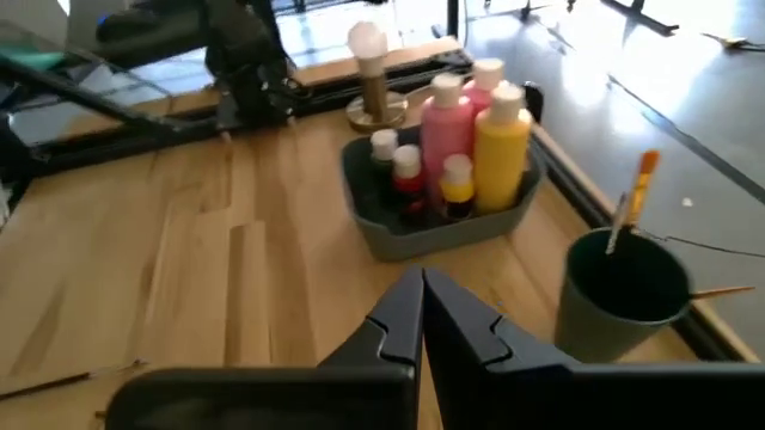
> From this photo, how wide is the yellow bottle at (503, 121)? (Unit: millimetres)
47
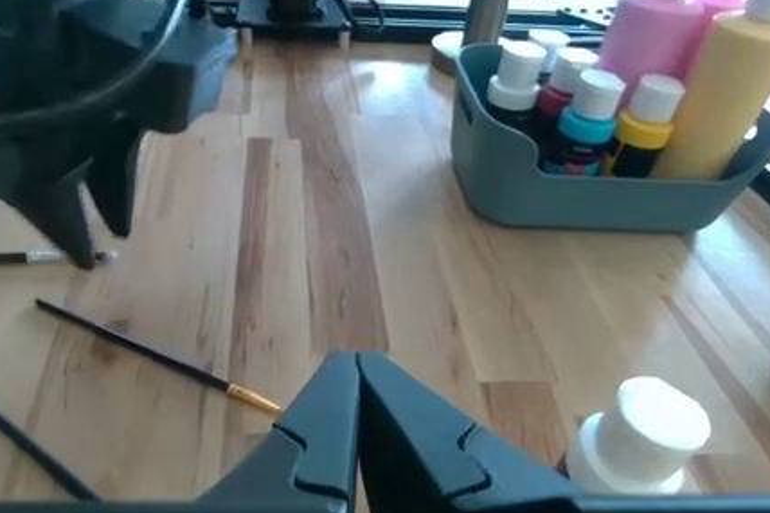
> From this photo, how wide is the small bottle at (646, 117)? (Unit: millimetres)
33
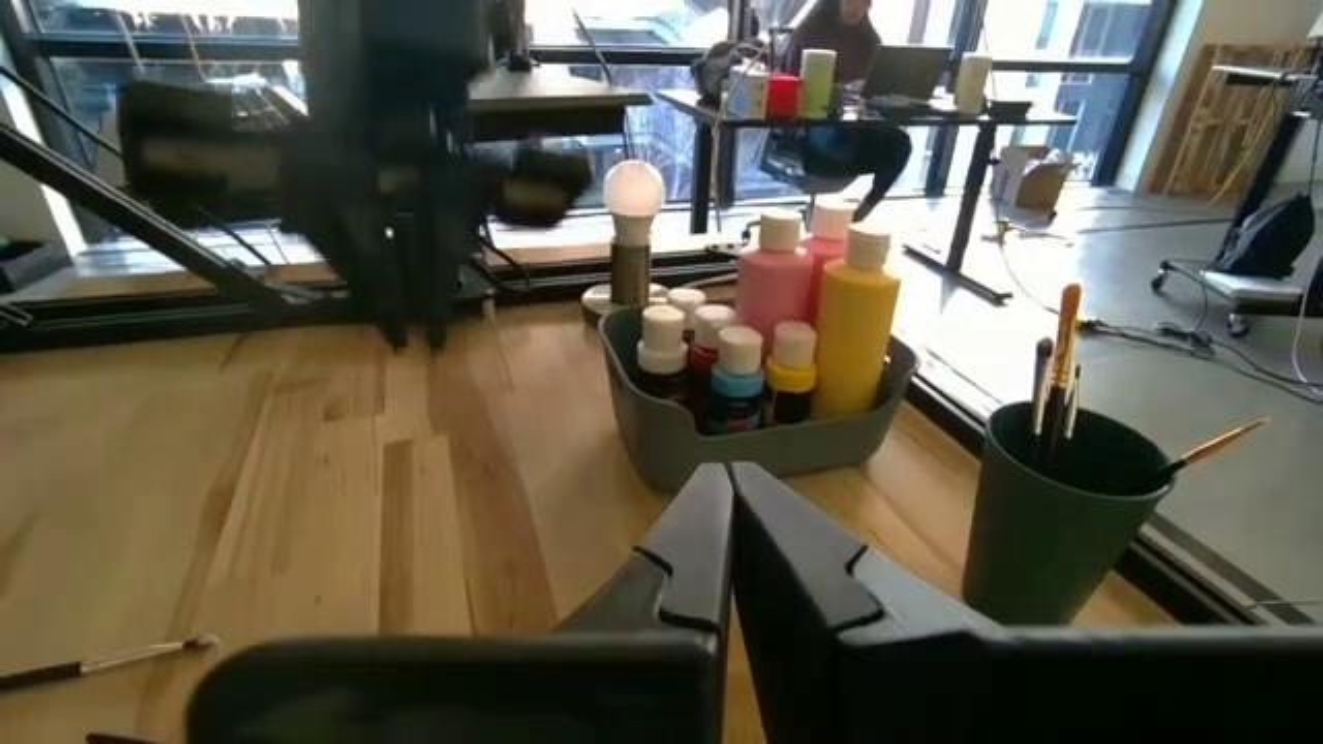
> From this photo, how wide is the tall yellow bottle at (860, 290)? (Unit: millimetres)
48
